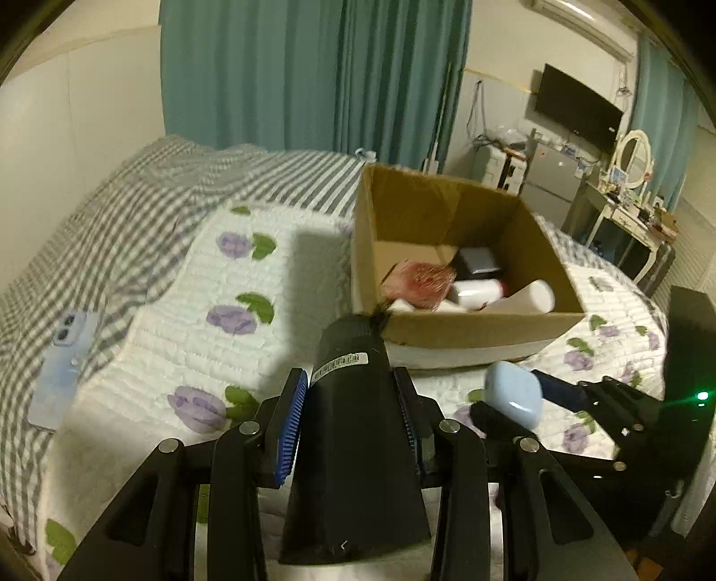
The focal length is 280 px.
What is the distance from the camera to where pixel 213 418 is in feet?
0.549

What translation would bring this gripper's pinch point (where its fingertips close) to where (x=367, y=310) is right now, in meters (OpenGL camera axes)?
(0.013, 0.032, -0.054)

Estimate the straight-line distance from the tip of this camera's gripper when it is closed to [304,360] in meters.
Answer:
0.105

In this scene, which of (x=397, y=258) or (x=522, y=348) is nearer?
(x=522, y=348)

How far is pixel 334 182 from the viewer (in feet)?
1.414

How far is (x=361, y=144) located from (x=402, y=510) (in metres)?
2.343

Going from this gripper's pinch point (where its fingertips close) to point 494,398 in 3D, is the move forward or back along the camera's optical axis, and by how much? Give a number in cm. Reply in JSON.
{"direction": "forward", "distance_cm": 2.3}

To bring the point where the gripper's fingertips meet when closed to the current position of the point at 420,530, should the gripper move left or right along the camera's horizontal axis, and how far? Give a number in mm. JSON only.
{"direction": "right", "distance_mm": 17}

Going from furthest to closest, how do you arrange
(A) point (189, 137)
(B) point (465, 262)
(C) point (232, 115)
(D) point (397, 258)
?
(C) point (232, 115)
(A) point (189, 137)
(D) point (397, 258)
(B) point (465, 262)

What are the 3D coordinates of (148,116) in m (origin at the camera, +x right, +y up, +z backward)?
(-0.595, 0.567, -0.506)

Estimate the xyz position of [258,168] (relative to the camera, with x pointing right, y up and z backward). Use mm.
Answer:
(-166, 255, -446)

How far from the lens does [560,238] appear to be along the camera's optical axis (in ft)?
1.376

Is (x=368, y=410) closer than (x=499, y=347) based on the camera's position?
Yes

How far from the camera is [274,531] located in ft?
0.375

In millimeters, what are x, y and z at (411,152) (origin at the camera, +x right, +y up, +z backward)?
(506, 1215, -1897)

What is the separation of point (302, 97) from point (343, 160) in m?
1.266

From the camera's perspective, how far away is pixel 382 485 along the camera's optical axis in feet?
0.198

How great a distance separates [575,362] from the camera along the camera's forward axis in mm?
253

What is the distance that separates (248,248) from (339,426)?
26.3 cm

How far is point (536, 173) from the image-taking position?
1.268 m

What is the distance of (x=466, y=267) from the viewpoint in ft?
0.964

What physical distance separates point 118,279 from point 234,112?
1095 mm

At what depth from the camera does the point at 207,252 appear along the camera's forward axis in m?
0.274

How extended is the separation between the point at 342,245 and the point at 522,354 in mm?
245

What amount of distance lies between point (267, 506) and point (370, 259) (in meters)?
0.176

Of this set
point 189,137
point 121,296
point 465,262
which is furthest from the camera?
point 189,137
